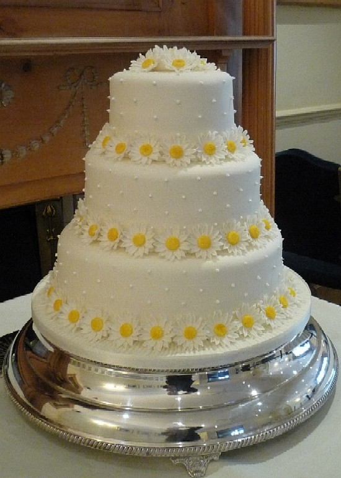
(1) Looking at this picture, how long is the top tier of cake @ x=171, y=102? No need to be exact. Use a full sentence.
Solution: The real-world length of the top tier of cake @ x=171, y=102 comes to approximately 16 cm.
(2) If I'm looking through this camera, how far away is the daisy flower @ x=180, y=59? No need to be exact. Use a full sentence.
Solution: Measured from the camera, the daisy flower @ x=180, y=59 is 117 cm away.
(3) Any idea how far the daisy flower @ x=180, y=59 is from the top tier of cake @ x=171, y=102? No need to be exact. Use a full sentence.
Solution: The real-world distance between the daisy flower @ x=180, y=59 and the top tier of cake @ x=171, y=102 is approximately 8 cm.
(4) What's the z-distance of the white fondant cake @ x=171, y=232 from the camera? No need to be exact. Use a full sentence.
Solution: In this image, the depth of the white fondant cake @ x=171, y=232 is roughly 112 cm.
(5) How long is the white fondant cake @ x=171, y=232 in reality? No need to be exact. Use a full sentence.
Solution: The longest side of the white fondant cake @ x=171, y=232 is approximately 42 cm.
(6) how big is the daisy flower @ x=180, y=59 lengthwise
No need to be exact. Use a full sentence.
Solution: Tip to tip, the daisy flower @ x=180, y=59 measures about 5 cm.
